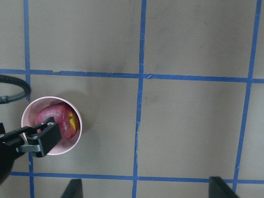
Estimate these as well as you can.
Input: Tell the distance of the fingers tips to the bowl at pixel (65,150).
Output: That's about 29.3 centimeters.
